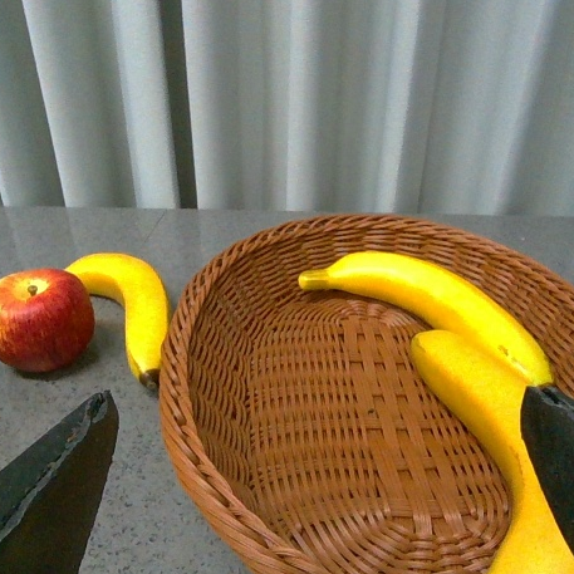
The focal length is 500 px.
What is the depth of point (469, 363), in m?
0.291
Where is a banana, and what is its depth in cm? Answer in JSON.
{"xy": [433, 293], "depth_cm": 36.0}
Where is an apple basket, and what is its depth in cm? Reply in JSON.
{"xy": [314, 450], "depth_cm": 27.9}
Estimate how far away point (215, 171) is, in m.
0.629
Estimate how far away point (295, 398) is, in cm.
31.4
